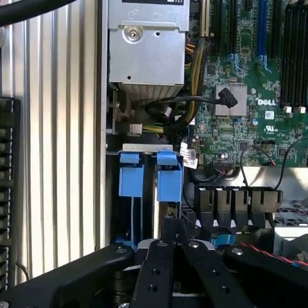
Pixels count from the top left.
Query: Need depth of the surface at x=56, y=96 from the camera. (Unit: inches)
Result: Approximately 14.7 in
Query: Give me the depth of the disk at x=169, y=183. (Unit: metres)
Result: Approximately 0.227 m
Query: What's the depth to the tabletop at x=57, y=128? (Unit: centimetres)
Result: Approximately 37.8 cm
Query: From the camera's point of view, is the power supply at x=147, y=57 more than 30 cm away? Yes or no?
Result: No
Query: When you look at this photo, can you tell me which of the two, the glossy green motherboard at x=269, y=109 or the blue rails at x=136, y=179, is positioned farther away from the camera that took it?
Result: The glossy green motherboard
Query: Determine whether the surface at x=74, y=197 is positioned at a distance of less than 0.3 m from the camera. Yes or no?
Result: No
